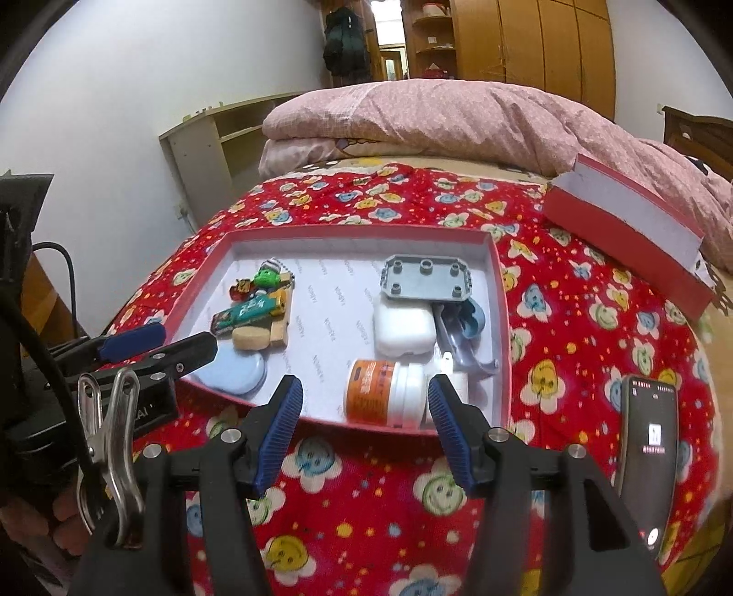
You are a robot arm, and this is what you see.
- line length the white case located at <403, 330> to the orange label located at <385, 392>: 5.5 cm
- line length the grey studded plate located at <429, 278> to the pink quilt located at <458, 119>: 56.5 cm
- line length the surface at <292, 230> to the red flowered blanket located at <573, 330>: 28.2 cm
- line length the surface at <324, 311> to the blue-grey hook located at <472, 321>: 12.0 cm
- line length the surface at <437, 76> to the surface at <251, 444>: 324.5 cm
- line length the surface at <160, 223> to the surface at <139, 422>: 153.7 cm
